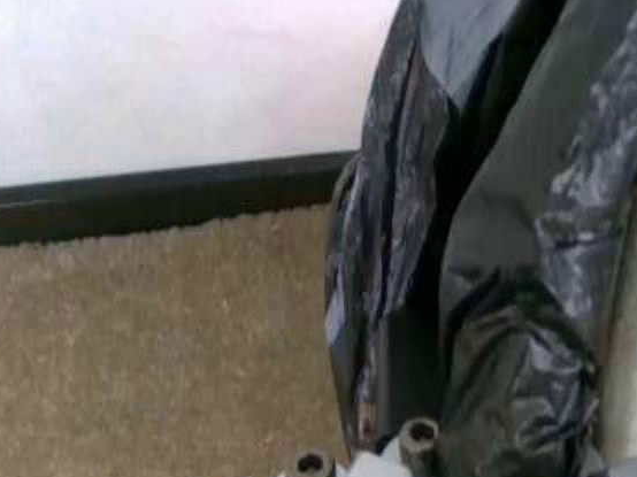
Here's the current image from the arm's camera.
Can you tell if the surface at [18, 362] is more than 600 millimetres away from the camera?
(1) No
(2) Yes
Answer: 1
Along the viewing direction, how far away is the surface at [35, 392]?
(1) 45 millimetres
(2) 201 millimetres
(3) 424 millimetres
(4) 95 millimetres
Answer: 3
Depth reading at the surface at [53, 239]?
(1) 665 millimetres
(2) 458 millimetres
Answer: 2
Would you say the surface at [285, 140] is behind the surface at [199, 2], depth-wise, from the camera's view?
(1) Yes
(2) No
Answer: 1
Depth reading at the surface at [301, 289]?
(1) 793 millimetres
(2) 462 millimetres
Answer: 2
